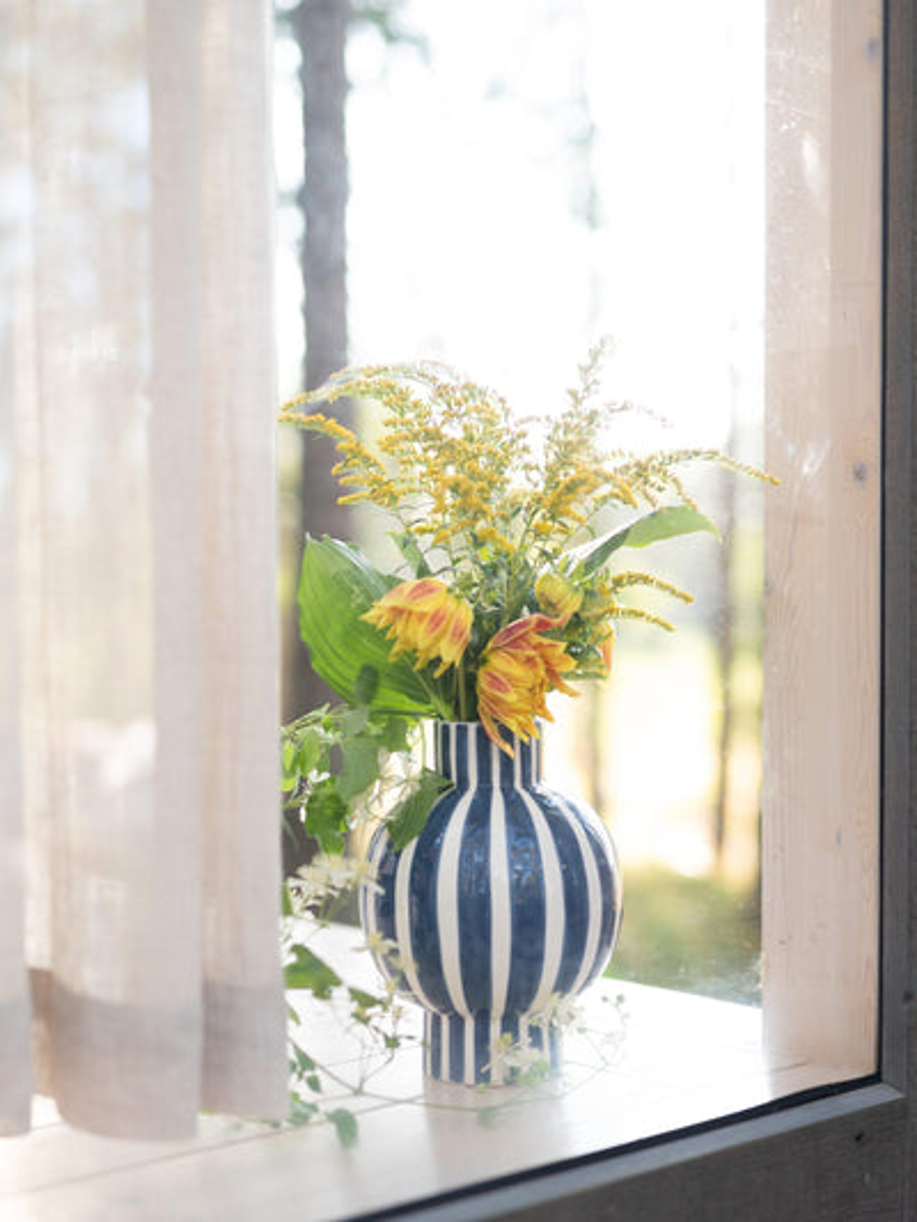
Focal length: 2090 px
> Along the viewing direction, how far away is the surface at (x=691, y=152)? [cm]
I'd estimate 166.3 cm.
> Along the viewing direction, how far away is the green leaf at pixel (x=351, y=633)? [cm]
I'd estimate 142.6 cm.
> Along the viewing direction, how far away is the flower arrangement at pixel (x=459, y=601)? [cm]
I'd estimate 136.9 cm.
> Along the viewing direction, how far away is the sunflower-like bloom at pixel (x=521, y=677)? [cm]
I'd estimate 136.7 cm.
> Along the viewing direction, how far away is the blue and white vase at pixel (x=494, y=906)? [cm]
I'd estimate 137.5 cm.
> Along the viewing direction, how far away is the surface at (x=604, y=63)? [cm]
I'd estimate 172.4 cm.
